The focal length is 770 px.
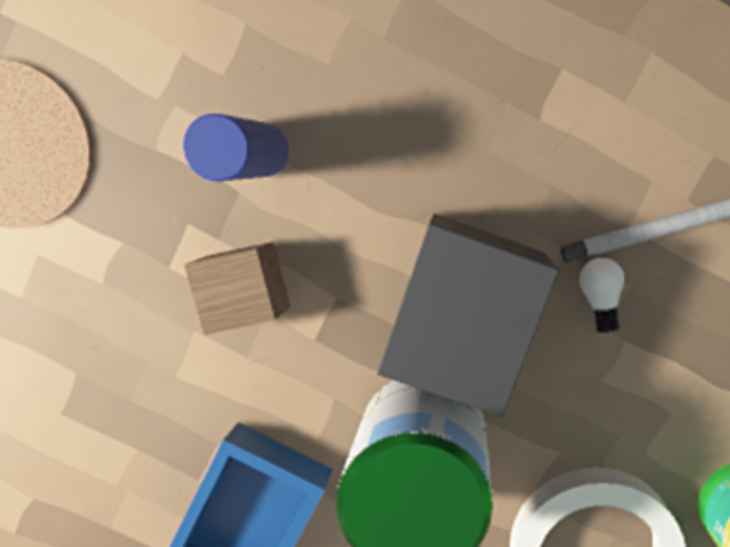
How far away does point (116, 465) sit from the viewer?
19.14 inches

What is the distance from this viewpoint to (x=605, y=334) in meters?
0.438

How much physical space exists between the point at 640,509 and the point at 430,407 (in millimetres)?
150

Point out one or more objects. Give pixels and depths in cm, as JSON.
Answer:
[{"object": "bulb", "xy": [603, 291], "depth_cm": 41.1}, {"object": "box", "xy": [469, 314], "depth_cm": 37.4}, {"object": "can", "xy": [417, 484], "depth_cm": 34.9}, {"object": "tray", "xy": [245, 519], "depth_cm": 47.8}, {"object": "cube", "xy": [237, 287], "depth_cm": 41.9}, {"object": "cylinder", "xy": [234, 147], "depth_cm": 36.2}]

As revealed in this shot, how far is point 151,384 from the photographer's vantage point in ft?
1.560

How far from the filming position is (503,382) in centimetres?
37.7

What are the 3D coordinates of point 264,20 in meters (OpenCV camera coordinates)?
(-0.052, -0.136, 0.436)

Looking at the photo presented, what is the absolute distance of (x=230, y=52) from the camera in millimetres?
441

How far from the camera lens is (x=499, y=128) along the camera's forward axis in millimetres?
429

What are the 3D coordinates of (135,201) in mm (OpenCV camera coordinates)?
(-128, -40, 460)

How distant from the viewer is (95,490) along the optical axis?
19.30 inches

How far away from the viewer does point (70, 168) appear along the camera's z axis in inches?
18.01
